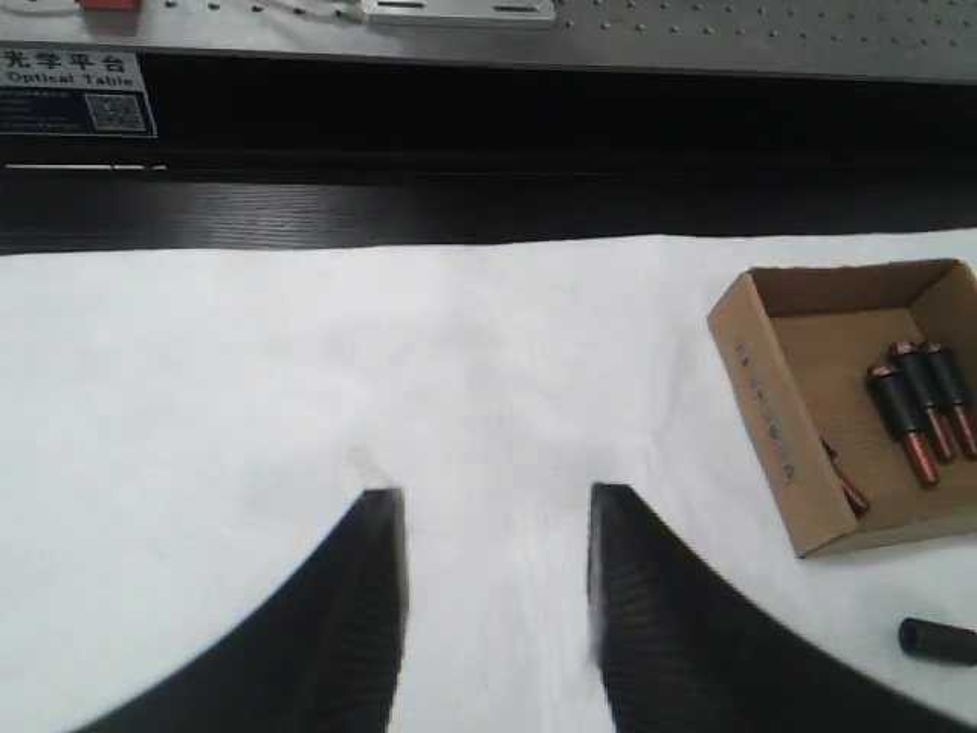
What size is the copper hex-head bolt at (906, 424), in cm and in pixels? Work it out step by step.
True size: about 7.3 cm
Edge pixels: (878, 365), (935, 485)
Apparent size = sqrt((935 - 878)^2 + (485 - 365)^2) = 133 px
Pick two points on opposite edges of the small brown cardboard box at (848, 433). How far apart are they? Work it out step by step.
True size: about 16.3 cm
Edge pixels: (841, 268), (854, 548)
Apparent size = sqrt((854 - 841)^2 + (548 - 268)^2) = 280 px
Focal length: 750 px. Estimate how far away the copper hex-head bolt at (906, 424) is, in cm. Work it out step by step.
Distance = focal length * true size / apparent size = 750 * 7.3 / 133 = 41.2 cm
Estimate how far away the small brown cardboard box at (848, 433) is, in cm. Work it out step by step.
Distance = focal length * true size / apparent size = 750 * 16.3 / 280 = 43.7 cm
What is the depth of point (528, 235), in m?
0.485
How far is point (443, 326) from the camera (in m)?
0.435
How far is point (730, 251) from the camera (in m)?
0.499
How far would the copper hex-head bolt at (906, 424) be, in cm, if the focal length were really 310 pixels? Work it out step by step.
Distance = focal length * true size / apparent size = 310 * 7.3 / 133 = 17.0 cm
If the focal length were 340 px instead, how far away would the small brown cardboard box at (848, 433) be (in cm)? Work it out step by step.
Distance = focal length * true size / apparent size = 340 * 16.3 / 280 = 19.8 cm
